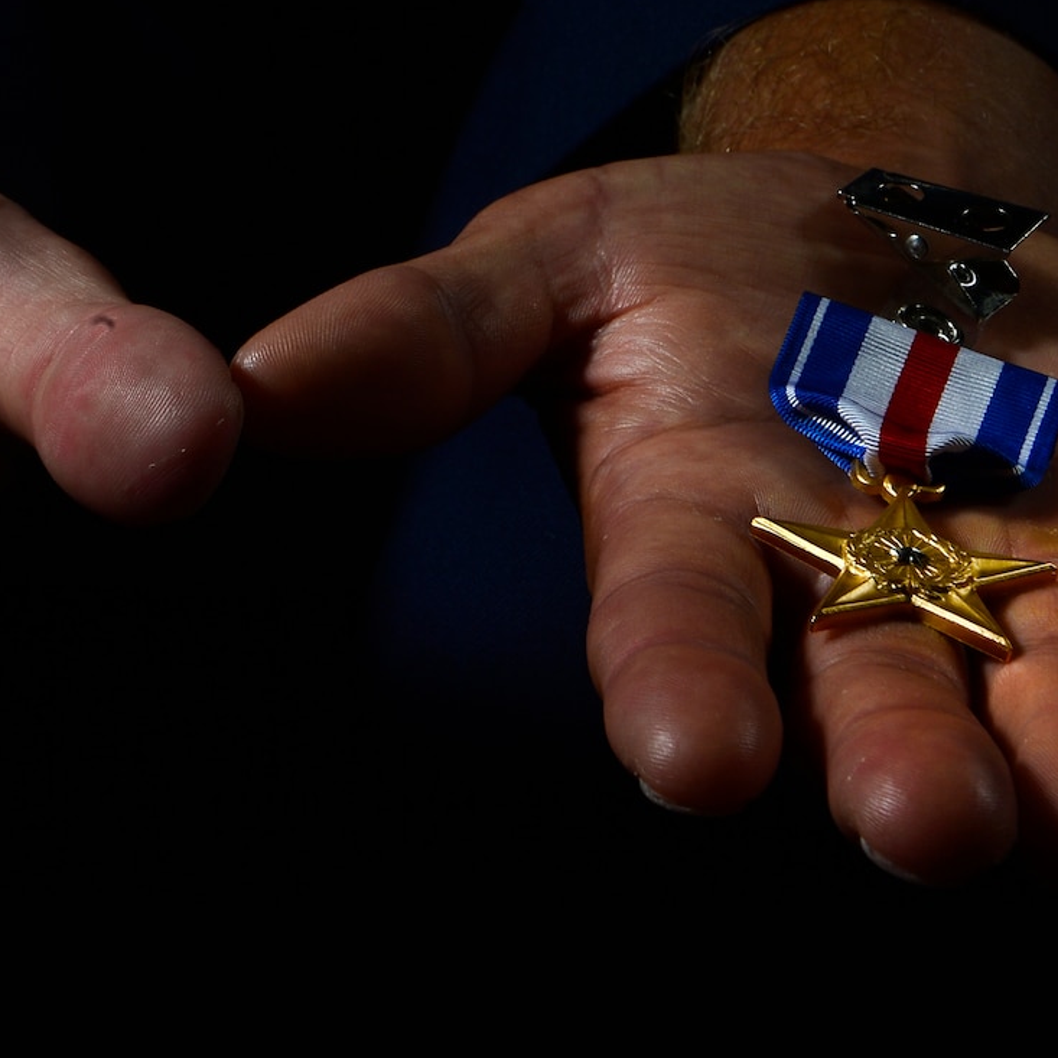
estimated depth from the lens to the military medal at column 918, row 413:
260 millimetres
